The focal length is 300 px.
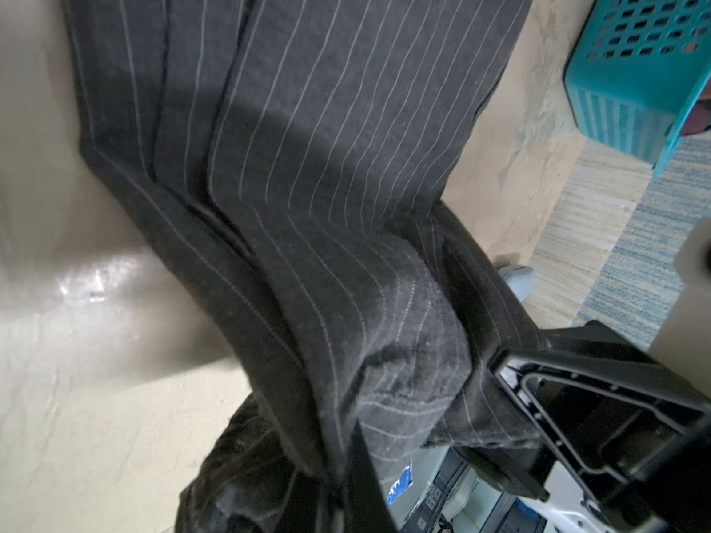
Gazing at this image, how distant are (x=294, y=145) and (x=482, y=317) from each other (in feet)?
0.39

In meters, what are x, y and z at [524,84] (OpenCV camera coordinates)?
(0.149, -0.152, 0.272)

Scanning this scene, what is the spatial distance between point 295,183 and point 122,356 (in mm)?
96

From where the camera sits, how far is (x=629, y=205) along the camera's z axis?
53.3 cm

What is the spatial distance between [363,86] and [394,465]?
138mm

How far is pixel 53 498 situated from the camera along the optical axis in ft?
0.38

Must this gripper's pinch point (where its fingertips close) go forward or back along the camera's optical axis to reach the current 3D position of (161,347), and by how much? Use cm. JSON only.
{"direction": "forward", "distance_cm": 3.0}

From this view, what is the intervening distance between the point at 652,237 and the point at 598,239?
2.59 inches

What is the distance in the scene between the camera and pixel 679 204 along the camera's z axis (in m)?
0.50

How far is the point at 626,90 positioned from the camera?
28.6 cm

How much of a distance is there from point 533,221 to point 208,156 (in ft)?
1.70

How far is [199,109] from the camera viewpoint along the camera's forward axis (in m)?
0.09

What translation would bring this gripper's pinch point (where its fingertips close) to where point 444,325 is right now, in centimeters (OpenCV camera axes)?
(4.5, -2.5, 3.7)

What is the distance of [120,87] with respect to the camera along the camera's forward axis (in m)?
0.08

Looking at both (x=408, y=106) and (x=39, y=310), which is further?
(x=408, y=106)

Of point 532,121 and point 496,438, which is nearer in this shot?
point 496,438

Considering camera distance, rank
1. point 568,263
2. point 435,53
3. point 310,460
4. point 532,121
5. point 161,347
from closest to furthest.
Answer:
point 310,460 < point 161,347 < point 435,53 < point 532,121 < point 568,263

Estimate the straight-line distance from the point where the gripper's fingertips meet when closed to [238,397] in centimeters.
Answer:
10.0

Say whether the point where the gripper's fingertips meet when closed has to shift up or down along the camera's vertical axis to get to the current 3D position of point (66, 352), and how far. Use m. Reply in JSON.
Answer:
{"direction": "up", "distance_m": 0.020}

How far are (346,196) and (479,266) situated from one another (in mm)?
83

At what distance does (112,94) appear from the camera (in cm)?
7.9

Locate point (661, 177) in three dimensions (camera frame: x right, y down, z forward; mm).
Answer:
(485, -133, 508)

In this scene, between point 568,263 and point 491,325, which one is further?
point 568,263

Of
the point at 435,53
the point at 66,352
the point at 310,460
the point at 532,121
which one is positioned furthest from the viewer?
the point at 532,121

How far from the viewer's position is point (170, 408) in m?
0.14

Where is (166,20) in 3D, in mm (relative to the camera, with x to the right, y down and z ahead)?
(-53, -65, 78)

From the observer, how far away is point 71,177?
82 millimetres
